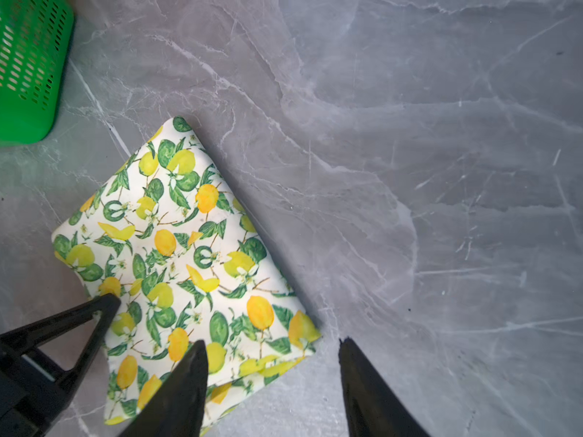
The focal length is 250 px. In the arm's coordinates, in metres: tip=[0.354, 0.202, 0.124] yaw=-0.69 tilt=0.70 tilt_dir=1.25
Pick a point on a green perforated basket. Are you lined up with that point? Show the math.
Green perforated basket: pixel (8, 76)
Going straight down, the gripper lands at: (315, 306)
Offset right in the picture ≈ -0.321 m
Offset up in the picture ≈ 0.216 m
Picture right, in the arm's axes = (cos(yaw), sin(yaw)) = (cos(-0.69), sin(-0.69)) = (0.771, -0.637)
Picture up, in the arm's axes = (-sin(yaw), cos(yaw)) = (0.637, 0.771)
Move = offset right * picture right + offset up * picture up = -0.321 * (0.771, -0.637) + 0.216 * (0.637, 0.771) = (-0.110, 0.371) m
New position = tip + move = (0.354, 0.202) + (-0.110, 0.371) = (0.244, 0.573) m
Length of the move = sqrt((-0.110)^2 + 0.371^2) = 0.387 m
Lined up (within 0.02 m)? 0.387 >= 0.02, so no
